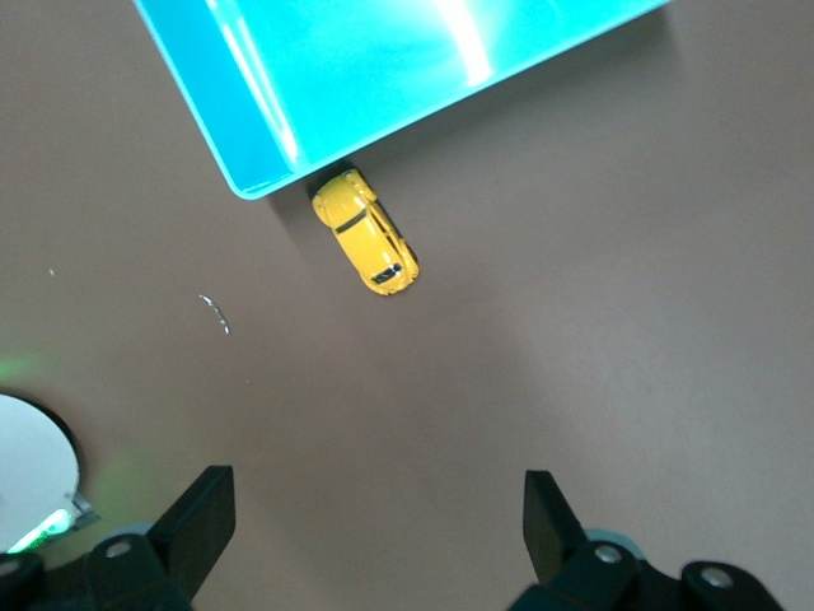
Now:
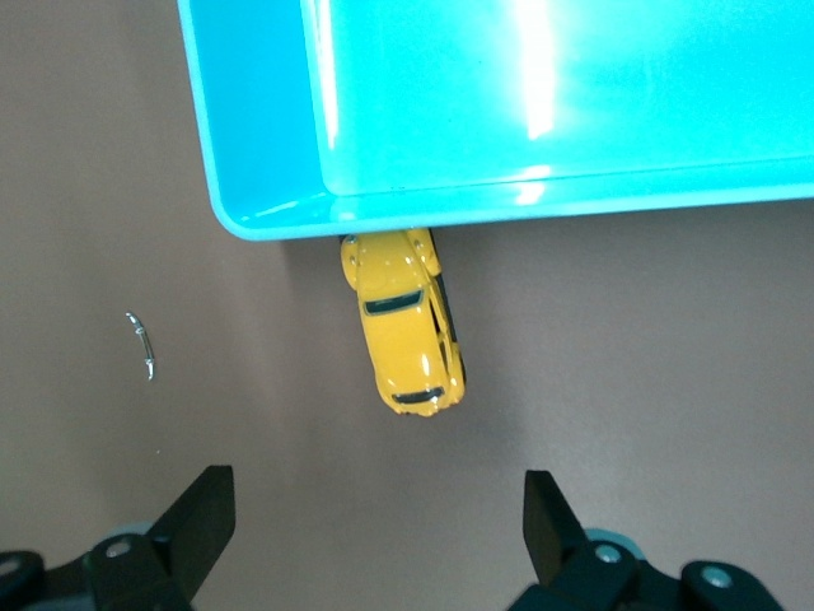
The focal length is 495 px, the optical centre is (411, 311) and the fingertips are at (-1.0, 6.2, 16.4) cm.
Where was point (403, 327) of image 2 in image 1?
[360, 234]
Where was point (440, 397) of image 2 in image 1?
[401, 271]
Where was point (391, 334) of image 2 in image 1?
[355, 241]
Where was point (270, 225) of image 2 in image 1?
[261, 187]
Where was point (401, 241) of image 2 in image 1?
[344, 185]
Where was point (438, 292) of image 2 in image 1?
[378, 209]
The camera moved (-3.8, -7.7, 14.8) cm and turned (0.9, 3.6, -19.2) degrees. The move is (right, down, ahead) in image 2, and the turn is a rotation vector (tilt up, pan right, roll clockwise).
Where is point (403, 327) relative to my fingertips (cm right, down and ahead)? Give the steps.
Match in image 1: (360, 234)
Lens distortion: small
With the camera's turn undone = (360, 234) rotated by (-0.9, -3.6, 19.2) degrees = (356, 224)
Shift in y = 224 − 327 = -103 px
Pixels from centre = 224 − 311 = -87 px
Depth = (focal length × move down − pixels from centre × move ahead) / shift = (495 × (-7.7) − (-87) × 14.8) / (-103) = (-3811.5 − (-1287.6)) / (-103) = -2523.9 / (-103) = 24.5 cm
Right of the camera = (x − centre x) × depth / focal length = (403 − 411) × 24.5 / 495 = -0.4 cm
Down from the camera = (y − centre y) × depth / focal length = (327 − 311) × 24.5 / 495 = 0.8 cm
From the fingertips = (right, down, depth) − fingertips = (-0.4, 0.8, 24.5) − (-1.0, 6.2, 16.4) = (0.6, -5.4, 8.1) cm
Between the fingers? no
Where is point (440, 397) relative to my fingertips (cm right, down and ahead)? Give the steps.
Match in image 1: (401, 271)
Lens distortion: small
With the camera's turn undone = (401, 271) rotated by (-0.9, -3.6, 19.2) degrees = (383, 272)
Shift in y = 272 − 397 = -125 px
Pixels from centre = 272 − 311 = -39 px
Depth = (focal length × move down − pixels from centre × move ahead) / shift = (495 × (-7.7) − (-39) × 14.8) / (-125) = (-3811.5 − (-577.2)) / (-125) = -3234.3 / (-125) = 25.9 cm
Right of the camera = (x − centre x) × depth / focal length = (440 − 411) × 25.9 / 495 = 1.5 cm
Down from the camera = (y − centre y) × depth / focal length = (397 − 311) × 25.9 / 495 = 4.5 cm
From the fingertips = (right, down, depth) − fingertips = (1.5, 4.5, 25.9) − (-1.0, 6.2, 16.4) = (2.5, -1.7, 9.5) cm
Between the fingers? no
